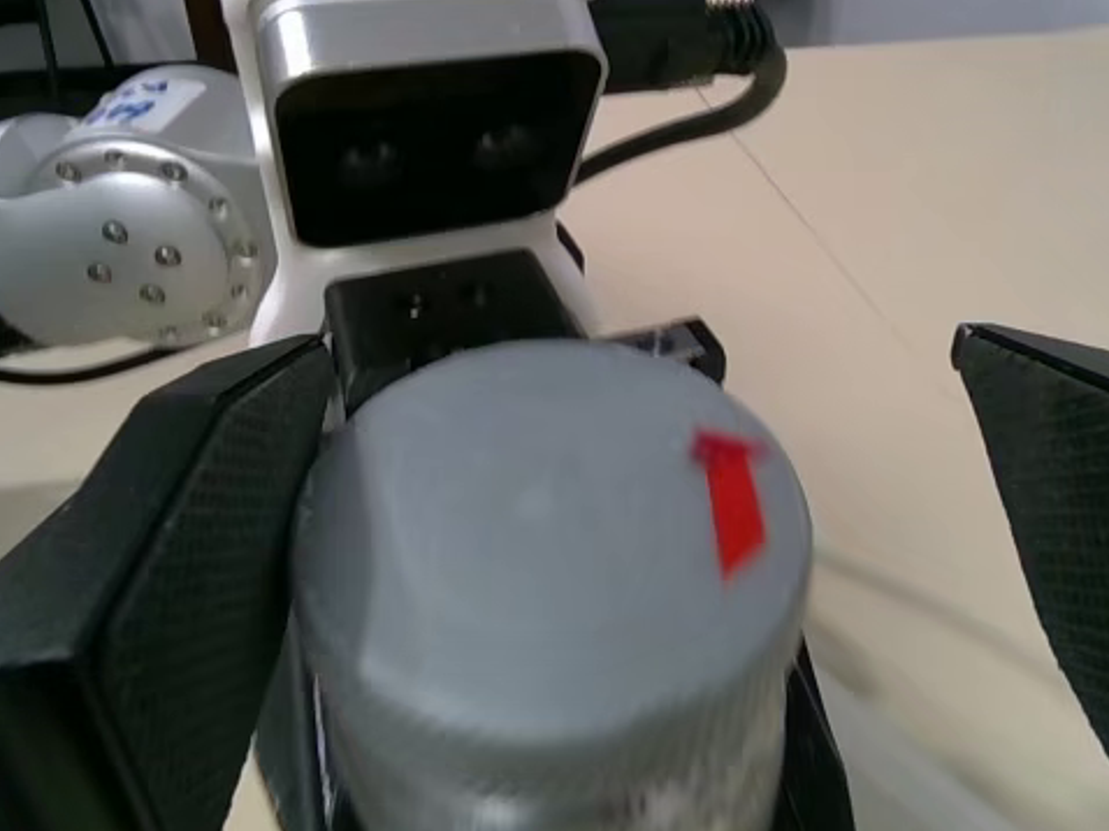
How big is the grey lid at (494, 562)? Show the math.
Real size ~ 4.4 cm
Endpoints: (298, 602), (803, 501)
Size in pixels = sqrt((803 - 298)**2 + (602 - 501)**2) = 515 px
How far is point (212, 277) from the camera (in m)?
0.213
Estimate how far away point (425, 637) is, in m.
0.069
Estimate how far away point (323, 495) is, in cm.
8.2
